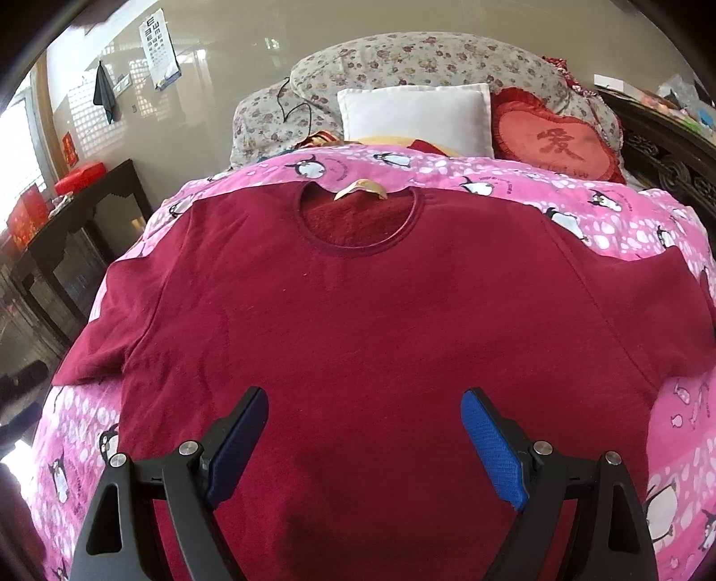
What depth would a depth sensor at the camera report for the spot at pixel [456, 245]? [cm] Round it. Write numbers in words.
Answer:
Seventeen centimetres
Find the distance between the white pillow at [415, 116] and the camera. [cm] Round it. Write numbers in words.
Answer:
Fifty-six centimetres
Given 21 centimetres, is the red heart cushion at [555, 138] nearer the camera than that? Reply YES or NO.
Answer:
NO
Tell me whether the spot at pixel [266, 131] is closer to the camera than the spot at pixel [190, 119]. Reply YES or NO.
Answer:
YES
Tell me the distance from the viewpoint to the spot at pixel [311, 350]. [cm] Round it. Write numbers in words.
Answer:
Fourteen centimetres
